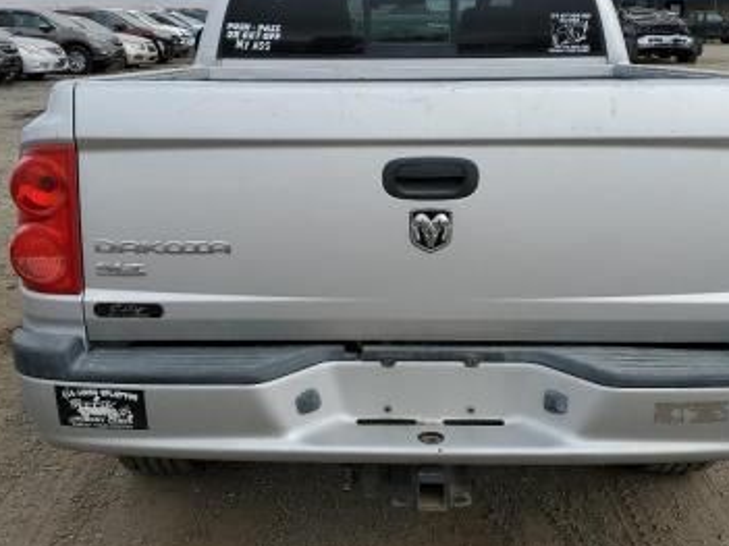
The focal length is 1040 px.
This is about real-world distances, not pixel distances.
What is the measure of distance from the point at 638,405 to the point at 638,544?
1.11 metres

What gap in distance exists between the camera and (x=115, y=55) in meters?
26.2

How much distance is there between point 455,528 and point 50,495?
4.99 feet

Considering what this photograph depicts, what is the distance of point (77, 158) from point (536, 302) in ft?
4.05

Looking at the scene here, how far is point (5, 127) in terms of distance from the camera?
1517 centimetres

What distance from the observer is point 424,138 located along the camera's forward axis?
2604mm

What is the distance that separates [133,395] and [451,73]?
2.00 metres

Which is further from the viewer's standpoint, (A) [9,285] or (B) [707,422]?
(A) [9,285]

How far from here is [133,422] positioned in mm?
2758

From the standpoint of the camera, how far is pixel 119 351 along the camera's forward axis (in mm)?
2810

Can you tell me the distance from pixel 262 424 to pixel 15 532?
4.68 feet

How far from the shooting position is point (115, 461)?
4.17 meters

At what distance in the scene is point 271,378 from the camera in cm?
269

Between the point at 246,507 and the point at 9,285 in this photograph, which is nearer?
the point at 246,507

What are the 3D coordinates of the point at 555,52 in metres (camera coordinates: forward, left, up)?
(4.62, -0.85, 0.98)

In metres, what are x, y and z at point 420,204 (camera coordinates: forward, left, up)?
(2.66, -0.14, 0.17)

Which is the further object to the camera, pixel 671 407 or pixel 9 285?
pixel 9 285

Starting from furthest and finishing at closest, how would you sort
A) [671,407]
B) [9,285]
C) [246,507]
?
[9,285] → [246,507] → [671,407]

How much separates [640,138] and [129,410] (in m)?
1.49

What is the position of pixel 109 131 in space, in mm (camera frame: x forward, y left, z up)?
(2653, 645, 357)

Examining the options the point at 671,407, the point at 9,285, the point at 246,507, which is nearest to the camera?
the point at 671,407

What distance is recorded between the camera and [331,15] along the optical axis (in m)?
4.67

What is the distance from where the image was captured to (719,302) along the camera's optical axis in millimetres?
2667
